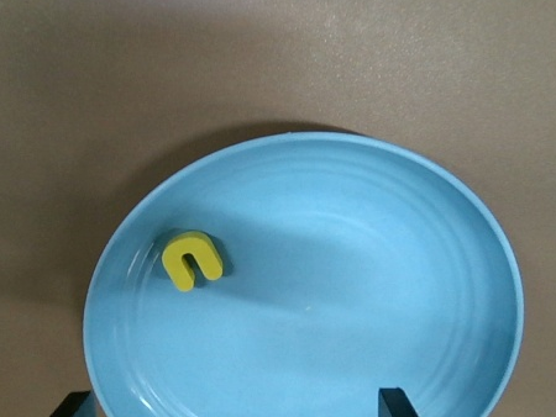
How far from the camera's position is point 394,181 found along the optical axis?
206 mm

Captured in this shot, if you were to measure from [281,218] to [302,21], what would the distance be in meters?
0.08

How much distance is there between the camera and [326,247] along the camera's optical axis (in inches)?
8.68

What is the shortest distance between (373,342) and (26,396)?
0.591 ft

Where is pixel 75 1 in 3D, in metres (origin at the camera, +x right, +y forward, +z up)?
(-0.078, 0.184, 0.080)

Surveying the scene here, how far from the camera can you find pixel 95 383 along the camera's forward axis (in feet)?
0.69

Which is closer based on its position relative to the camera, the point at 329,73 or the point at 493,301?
the point at 329,73

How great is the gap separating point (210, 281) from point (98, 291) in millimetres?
50

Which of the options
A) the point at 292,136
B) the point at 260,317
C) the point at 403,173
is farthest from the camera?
the point at 260,317

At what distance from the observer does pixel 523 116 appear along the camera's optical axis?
0.21 metres

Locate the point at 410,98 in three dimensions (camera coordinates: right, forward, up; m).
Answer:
(0.056, 0.204, 0.047)

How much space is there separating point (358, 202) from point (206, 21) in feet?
0.32

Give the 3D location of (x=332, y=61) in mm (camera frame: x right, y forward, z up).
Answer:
(22, 197, 60)

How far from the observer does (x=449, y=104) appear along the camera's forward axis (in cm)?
20.6

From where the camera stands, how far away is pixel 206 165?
184mm

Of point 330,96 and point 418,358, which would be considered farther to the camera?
point 418,358

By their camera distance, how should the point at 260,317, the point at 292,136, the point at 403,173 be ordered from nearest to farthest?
the point at 292,136
the point at 403,173
the point at 260,317

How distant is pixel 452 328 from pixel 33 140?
0.21m

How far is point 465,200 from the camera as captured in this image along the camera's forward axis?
0.20 metres

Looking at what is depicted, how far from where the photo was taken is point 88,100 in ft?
0.64

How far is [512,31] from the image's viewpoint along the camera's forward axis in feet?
0.65

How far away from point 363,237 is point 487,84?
0.275 feet

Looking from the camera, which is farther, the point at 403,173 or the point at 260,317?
the point at 260,317
